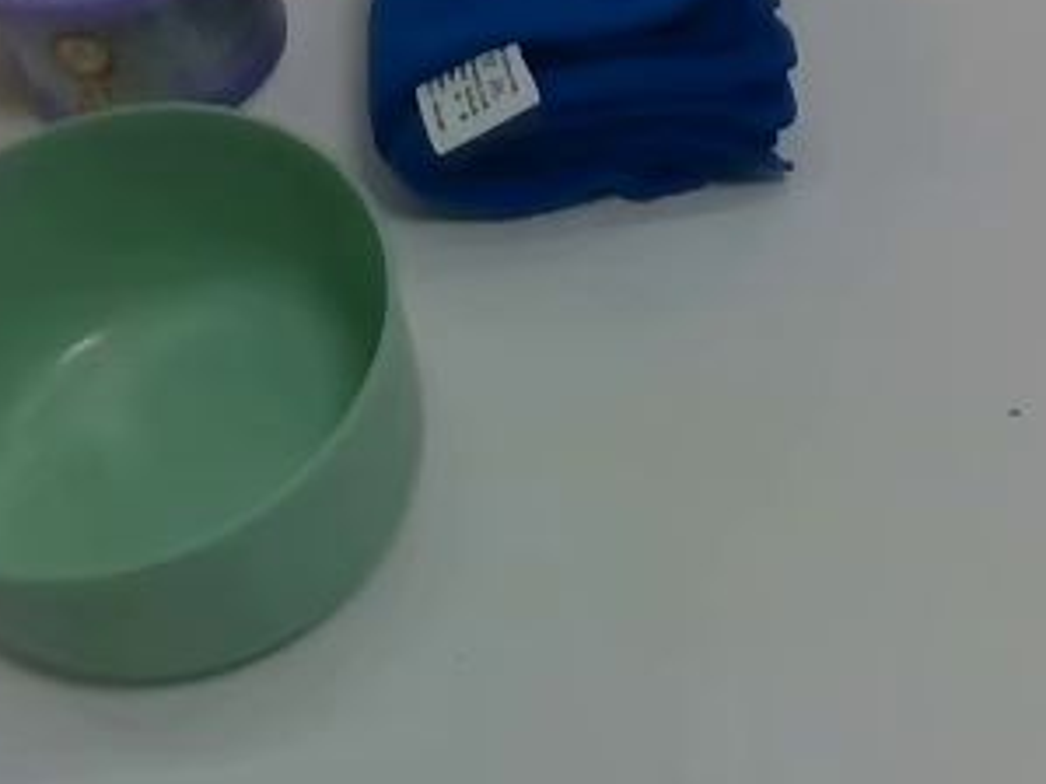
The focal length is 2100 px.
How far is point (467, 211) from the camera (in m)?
0.51
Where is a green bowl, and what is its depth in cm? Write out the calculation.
Position in the image: (120, 386)
Edge pixels: (8, 150), (258, 651)
Size in pixels = √((258 - 8)² + (651 - 150)²) = 560 px
Real size ≈ 12.6 cm
Distance from the camera = focal length × real size / size in pixels = 2100 × 12.6 / 560 = 47.2 cm
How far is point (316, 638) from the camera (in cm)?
44.5
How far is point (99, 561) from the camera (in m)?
0.46
